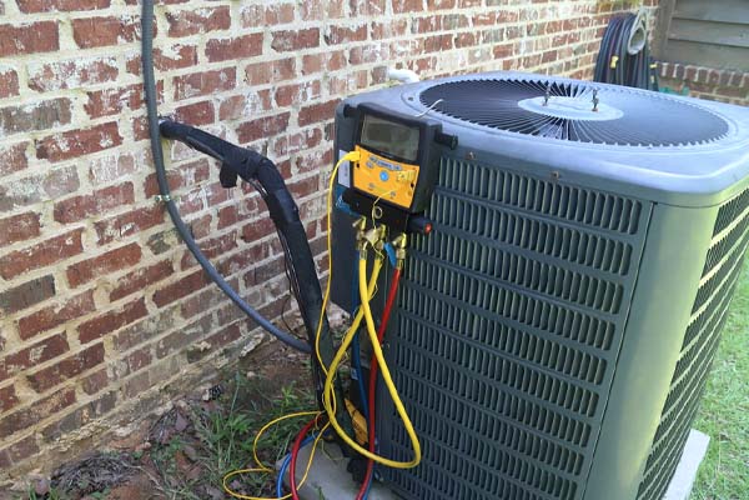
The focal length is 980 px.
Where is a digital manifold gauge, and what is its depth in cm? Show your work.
Position in the image: (395, 165)
Edges: (392, 111), (397, 229)
Apparent size = sqrt((397 - 392)**2 + (229 - 111)**2) = 118 px
Physical size ~ 22.2 cm
Distance = focal length * physical size / apparent size = 980 * 22.2 / 118 = 184.4 cm
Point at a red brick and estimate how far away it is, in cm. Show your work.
Position in the image: (73, 74)
Edges: (29, 79), (116, 68)
Apparent size = sqrt((116 - 29)**2 + (79 - 68)**2) = 88 px
Physical size ~ 18.2 cm
Distance = focal length * physical size / apparent size = 980 * 18.2 / 88 = 202.7 cm
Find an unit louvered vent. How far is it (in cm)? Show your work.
Position in the image: (577, 111)
Edges: (420, 96), (727, 126)
Apparent size = sqrt((727 - 420)**2 + (126 - 96)**2) = 308 px
Physical size ~ 62.2 cm
Distance = focal length * physical size / apparent size = 980 * 62.2 / 308 = 197.9 cm
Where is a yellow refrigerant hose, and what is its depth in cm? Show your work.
Position in the image: (385, 375)
Edges: (360, 253), (385, 465)
Apparent size = sqrt((385 - 360)**2 + (465 - 253)**2) = 213 px
Physical size ~ 42.1 cm
Distance = focal length * physical size / apparent size = 980 * 42.1 / 213 = 193.7 cm
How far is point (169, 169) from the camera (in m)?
2.282
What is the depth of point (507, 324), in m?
1.823
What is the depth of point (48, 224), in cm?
206.8
